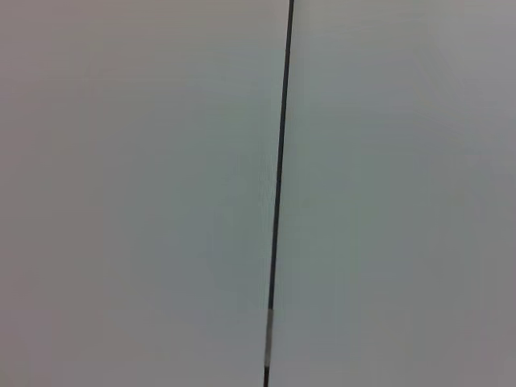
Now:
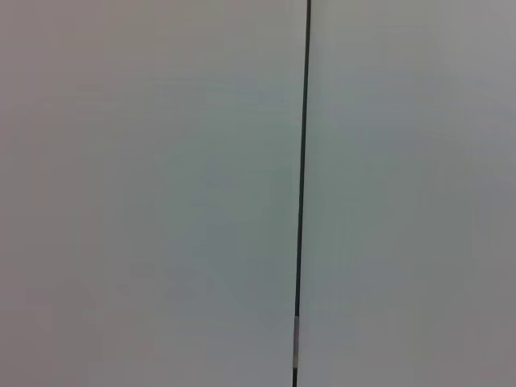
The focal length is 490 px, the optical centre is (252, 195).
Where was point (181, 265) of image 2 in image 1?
[145, 251]
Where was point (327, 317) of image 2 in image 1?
[307, 311]
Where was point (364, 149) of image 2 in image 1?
[352, 127]
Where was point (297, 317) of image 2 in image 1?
[270, 310]
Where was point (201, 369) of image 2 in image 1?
[164, 367]
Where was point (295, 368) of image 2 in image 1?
[267, 366]
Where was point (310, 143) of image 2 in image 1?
[292, 119]
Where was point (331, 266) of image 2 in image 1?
[313, 255]
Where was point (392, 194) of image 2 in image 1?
[381, 178]
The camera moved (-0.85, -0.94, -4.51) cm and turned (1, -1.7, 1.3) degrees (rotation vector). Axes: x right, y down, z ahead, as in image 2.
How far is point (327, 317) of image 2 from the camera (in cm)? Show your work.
Match in image 1: (307, 311)
Lens distortion: small
Corrected for the turn = (307, 311) rotated by (-1, 1.7, -1.3) degrees = (325, 319)
Shift in x = 325 - 327 = -2 px, too small to triangulate
Depth by eye ~ 43.9 cm
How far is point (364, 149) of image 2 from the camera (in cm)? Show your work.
Match in image 1: (352, 127)
Lens distortion: small
Corrected for the turn = (352, 127) rotated by (-1, 1.7, -1.3) degrees = (366, 133)
Shift in y = 133 - 149 = -16 px
Pixels from centre = 133 - 195 = -62 px
Depth = (focal length * move down - pixels from centre * move ahead) / shift = (490 * (-0.94) - (-62) * (-4.51)) / (-16) = (-460.6 - 279.62) / (-16) = -740.22 / (-16) = 46.3 cm
